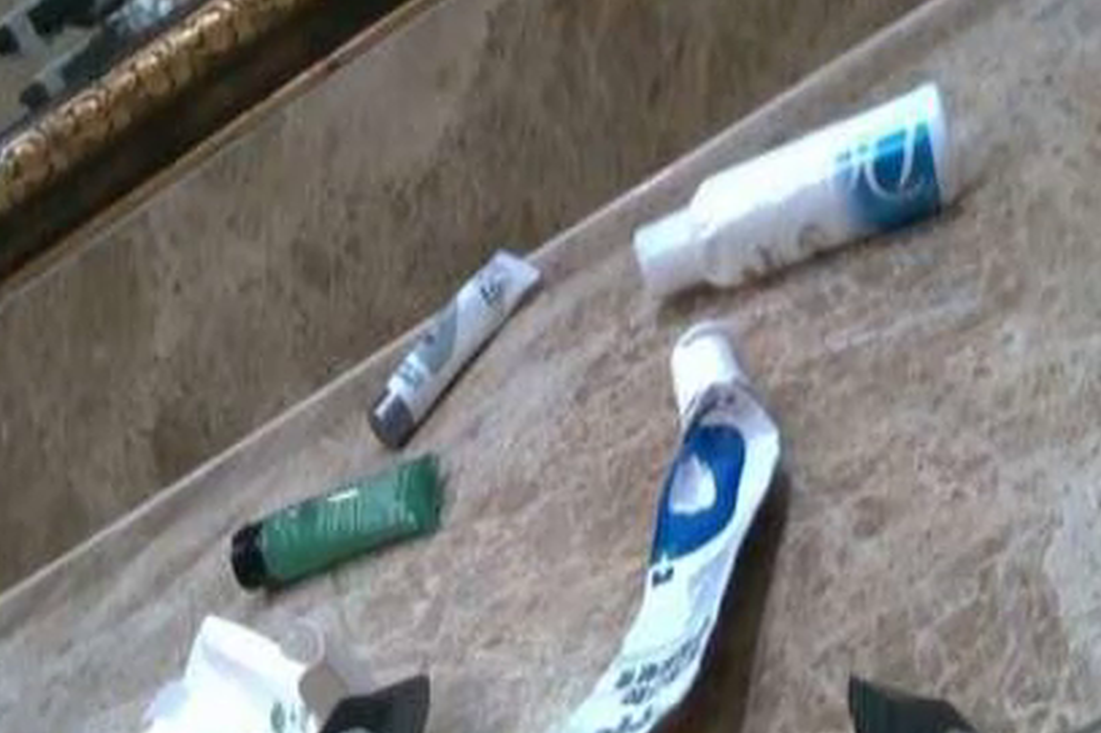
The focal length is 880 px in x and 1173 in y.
- Along its longest axis, how long is the green tube at (339, 526)? Give it in m.
- 0.101 m
- From the camera's point of view, which is nearer: the white tube at (791, 201) or the blue-and-white tube at (683, 555)?
- The blue-and-white tube
- How distant is the slim grey tube at (455, 347) from the white tube at (791, 201)? Give it in m.
- 0.189 m
